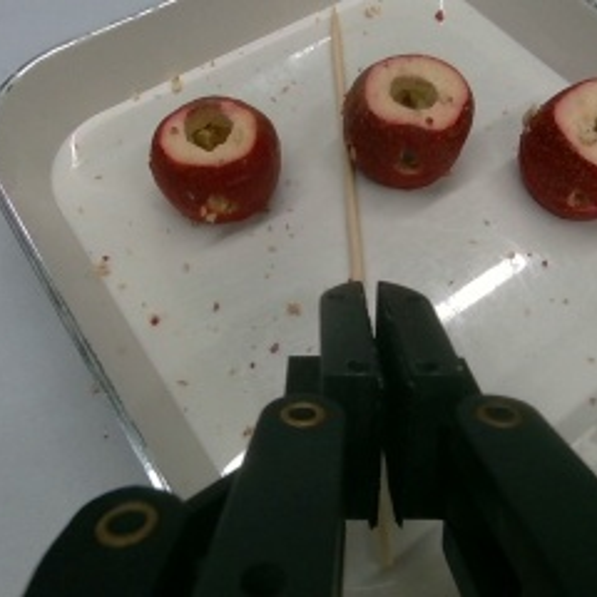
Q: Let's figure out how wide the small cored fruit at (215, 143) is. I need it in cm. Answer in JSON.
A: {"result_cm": 2.8}
